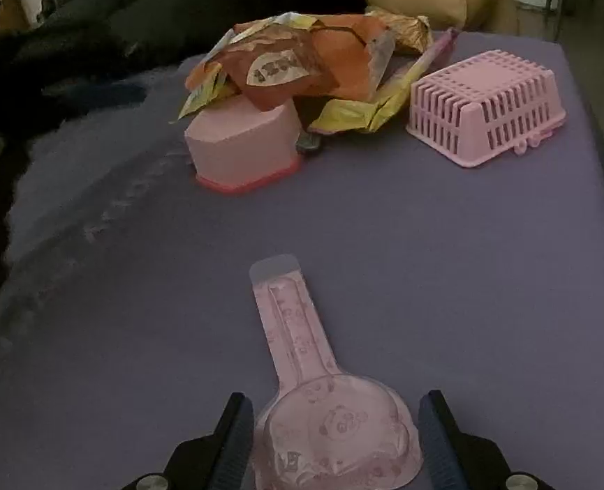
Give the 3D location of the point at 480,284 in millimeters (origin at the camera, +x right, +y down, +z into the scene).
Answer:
(67, 14, 153)

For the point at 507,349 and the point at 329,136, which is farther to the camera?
the point at 329,136

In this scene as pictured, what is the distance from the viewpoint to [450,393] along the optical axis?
0.12 metres

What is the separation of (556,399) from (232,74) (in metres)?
0.22

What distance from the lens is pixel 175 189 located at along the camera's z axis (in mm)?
257

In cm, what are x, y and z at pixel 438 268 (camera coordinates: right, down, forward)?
(5.3, 0.9, 16.3)

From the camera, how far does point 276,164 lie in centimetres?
23.2

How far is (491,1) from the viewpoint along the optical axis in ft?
1.37

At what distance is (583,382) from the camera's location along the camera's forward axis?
11.3 centimetres

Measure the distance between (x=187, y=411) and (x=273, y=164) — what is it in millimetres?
137

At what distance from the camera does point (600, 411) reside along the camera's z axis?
10.4 centimetres

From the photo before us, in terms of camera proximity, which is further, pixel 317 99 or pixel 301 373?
pixel 317 99

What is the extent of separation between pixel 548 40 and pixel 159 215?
7.260 feet

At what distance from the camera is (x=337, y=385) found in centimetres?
12.5

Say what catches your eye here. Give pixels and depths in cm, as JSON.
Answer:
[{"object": "pink slatted basket", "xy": [489, 107], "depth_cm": 18.9}, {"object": "pink box", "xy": [244, 149], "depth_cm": 22.1}, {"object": "pink plastic scoop", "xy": [328, 428], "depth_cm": 11.7}]

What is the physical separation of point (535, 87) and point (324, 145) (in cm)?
12.4

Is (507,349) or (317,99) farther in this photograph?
(317,99)

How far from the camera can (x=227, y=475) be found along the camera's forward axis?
87 mm
